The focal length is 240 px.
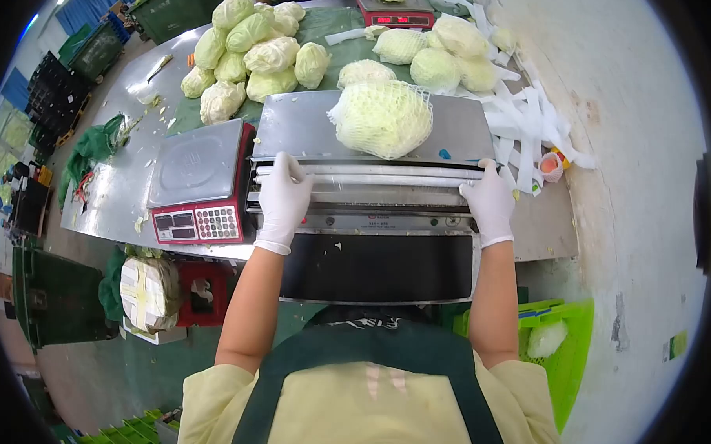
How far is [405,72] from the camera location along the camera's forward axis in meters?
0.686

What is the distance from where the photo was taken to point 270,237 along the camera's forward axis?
12.42 inches

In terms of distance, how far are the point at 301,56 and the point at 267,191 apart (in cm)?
46.8

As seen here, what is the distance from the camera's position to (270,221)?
321 mm

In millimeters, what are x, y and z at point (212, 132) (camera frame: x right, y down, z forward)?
(-381, -238, 530)

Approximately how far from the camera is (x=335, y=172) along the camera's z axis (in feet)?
1.362

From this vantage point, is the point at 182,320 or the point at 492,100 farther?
the point at 182,320

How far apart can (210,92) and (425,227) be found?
729 millimetres

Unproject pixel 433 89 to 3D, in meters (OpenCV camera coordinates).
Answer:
(0.234, -0.388, 0.607)

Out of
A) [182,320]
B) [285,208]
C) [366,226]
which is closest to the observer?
[285,208]

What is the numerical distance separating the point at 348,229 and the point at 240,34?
0.653m

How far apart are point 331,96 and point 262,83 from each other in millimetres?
292

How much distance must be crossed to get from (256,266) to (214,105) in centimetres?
57.5

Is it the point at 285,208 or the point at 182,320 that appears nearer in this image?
the point at 285,208

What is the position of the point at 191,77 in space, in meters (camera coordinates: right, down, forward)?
(-0.603, -0.530, 0.614)

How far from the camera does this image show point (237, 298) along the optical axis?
0.301 m

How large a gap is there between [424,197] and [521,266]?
0.765 metres

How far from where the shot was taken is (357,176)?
420 mm

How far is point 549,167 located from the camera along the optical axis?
1.850 ft

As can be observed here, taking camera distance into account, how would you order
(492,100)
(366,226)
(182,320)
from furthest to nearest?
(182,320), (492,100), (366,226)

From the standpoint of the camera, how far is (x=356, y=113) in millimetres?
342

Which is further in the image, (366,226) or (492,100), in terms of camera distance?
(492,100)

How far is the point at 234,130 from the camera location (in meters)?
0.523
